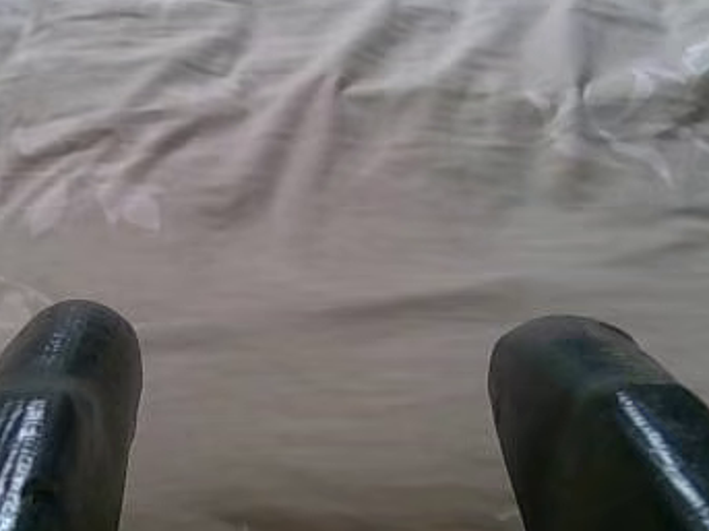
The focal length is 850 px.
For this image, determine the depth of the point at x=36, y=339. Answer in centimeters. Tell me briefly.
Looking through the camera, the point at x=36, y=339 is about 8.6 cm away.
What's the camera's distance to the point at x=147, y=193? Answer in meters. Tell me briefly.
The point at x=147, y=193 is at a depth of 0.415 m.
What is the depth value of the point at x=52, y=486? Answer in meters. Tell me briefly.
In this image, the depth of the point at x=52, y=486 is roughly 0.061 m.
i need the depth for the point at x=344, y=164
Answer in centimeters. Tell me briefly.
Looking through the camera, the point at x=344, y=164 is about 44.7 cm away.
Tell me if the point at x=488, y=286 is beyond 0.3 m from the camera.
yes
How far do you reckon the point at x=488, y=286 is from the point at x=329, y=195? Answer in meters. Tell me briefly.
As the crow flies, the point at x=488, y=286 to the point at x=329, y=195 is 0.093 m.
